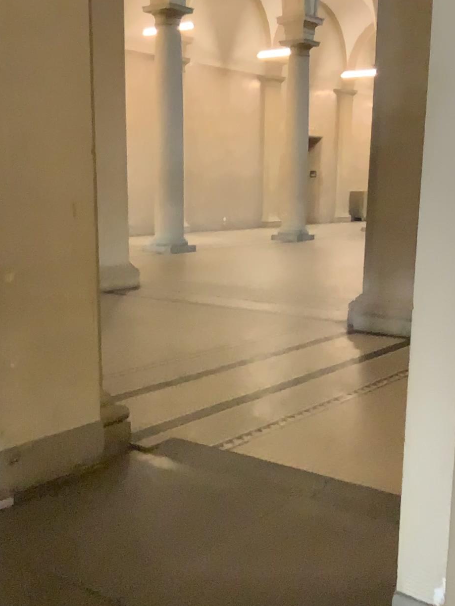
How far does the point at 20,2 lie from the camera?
304 centimetres

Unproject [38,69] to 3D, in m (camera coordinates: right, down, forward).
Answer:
(-0.73, -0.90, 3.13)

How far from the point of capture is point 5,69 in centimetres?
302

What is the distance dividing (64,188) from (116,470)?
1271 millimetres

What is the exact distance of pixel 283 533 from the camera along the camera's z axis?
2.91 m

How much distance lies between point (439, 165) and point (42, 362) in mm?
1939

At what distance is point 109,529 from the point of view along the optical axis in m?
2.93

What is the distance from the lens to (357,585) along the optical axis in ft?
8.25

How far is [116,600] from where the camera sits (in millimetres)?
2405

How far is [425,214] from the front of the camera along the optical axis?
200 centimetres

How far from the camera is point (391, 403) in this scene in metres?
4.50

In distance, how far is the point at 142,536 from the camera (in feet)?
9.42

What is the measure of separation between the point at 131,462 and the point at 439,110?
90.9 inches

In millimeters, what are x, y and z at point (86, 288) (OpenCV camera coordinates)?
(-602, -61, 3403)

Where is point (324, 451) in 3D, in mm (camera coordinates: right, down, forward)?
(467, 715, 3775)
